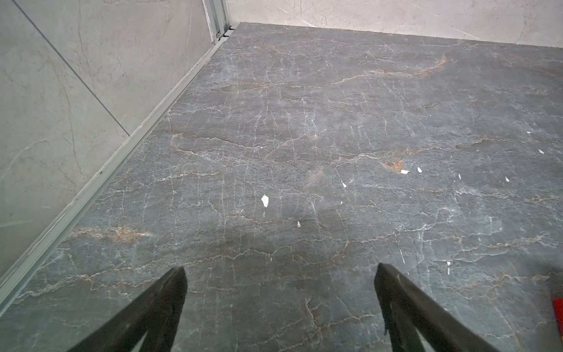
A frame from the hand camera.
Estimate how far from the lens pixel (x=368, y=178) is. Use cm.

18.0 cm

What's the distance from my viewpoint to pixel (x=460, y=141)? Use cm.

19.9 cm

how about pixel (x=72, y=26), is it farther than 8.8 cm from the camera
(Y/N)

Y

Depth estimate for pixel (x=57, y=279), please. Use cm.

14.3 cm

Camera-to-pixel (x=192, y=104) range? Use cm.

24.9 cm

how far away is pixel (x=508, y=146) from the camera in this shot
Use cm.

19.4 cm

How much distance lies between pixel (x=487, y=169) and pixel (x=368, y=178), point to point? Use cm.

11.0 cm

Pixel (x=508, y=146) to pixel (x=72, y=26), how far? Use cm.

45.8 cm

